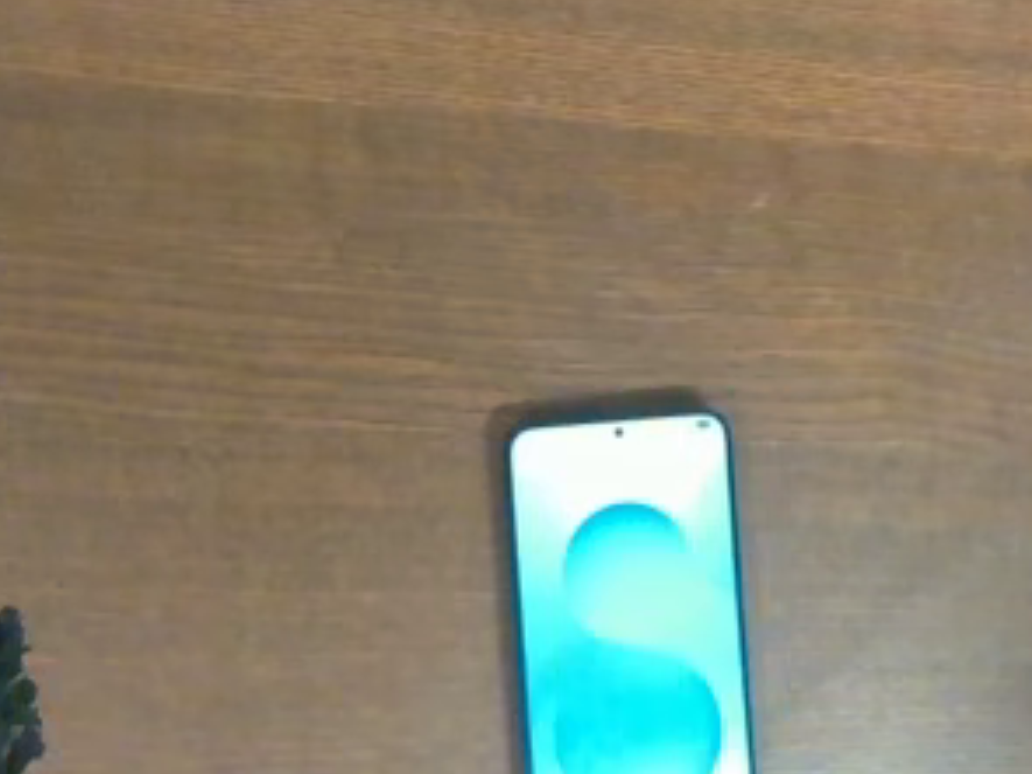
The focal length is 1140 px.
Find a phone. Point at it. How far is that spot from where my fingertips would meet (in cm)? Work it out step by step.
Where the fingertips would meet: at (560, 693), depth: about 9.5 cm
Phone: at (624, 481), depth: about 37.0 cm
Forward = object depth - fingertip depth = 37.0 - 9.5 = 27.5 cm
Right of the fingertips: about 1.8 cm
Down from the fingertips: about 2.8 cm
Distance = sqrt(forward^2 + right^2 + down^2) = sqrt(27.5^2 + 1.8^2 + 2.8^2) = 27.7 cm
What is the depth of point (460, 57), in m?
0.382
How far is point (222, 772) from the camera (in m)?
0.350
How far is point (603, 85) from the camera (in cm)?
39.0
